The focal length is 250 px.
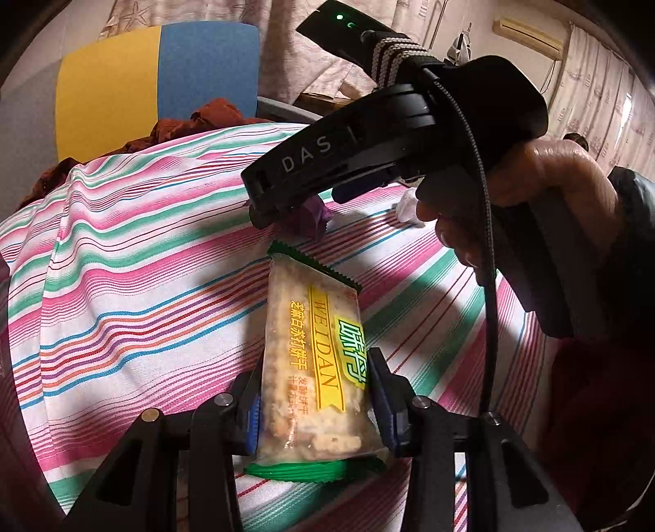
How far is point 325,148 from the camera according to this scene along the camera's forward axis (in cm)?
8.1

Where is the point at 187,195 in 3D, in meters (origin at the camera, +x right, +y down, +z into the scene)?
(-0.127, -0.086, 0.203)

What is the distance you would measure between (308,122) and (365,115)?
66.0 cm

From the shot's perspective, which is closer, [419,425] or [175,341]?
[419,425]

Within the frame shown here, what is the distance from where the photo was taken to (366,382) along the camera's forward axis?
0.099 meters

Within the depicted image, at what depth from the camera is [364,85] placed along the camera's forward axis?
102.1 cm

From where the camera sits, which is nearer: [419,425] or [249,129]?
[419,425]

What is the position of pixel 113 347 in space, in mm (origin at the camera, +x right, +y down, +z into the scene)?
(-107, 31, 94)

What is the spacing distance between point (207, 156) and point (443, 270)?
298 millimetres

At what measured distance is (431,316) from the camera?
0.524 ft

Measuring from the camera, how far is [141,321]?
0.367ft

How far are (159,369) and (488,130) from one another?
16.9 cm

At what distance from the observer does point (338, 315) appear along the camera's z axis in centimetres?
11.9

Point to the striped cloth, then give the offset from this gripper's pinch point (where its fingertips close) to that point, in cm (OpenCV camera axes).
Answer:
[143, 254], offset (-12.6, -5.8, 1.5)

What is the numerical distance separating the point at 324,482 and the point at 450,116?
142 millimetres

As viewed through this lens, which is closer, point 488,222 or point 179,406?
point 488,222

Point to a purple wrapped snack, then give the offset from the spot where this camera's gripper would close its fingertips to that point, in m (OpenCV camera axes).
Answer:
[313,215], offset (-0.006, -0.086, 0.048)

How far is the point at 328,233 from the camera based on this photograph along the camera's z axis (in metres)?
0.200

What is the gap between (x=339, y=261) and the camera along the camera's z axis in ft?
0.592

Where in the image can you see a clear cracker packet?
(311,360)
